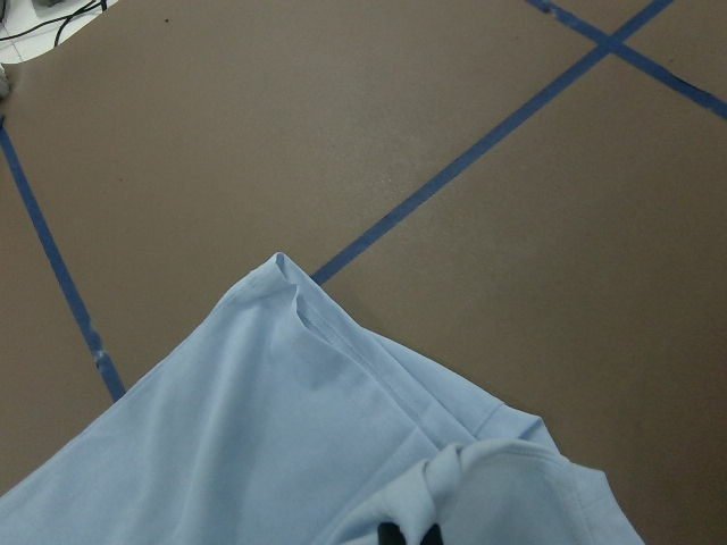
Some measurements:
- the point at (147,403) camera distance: 0.325 metres
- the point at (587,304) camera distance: 0.284 metres
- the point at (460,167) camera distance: 0.341 metres
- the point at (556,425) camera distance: 0.264 metres
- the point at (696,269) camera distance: 0.277 metres
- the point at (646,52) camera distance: 0.339 metres
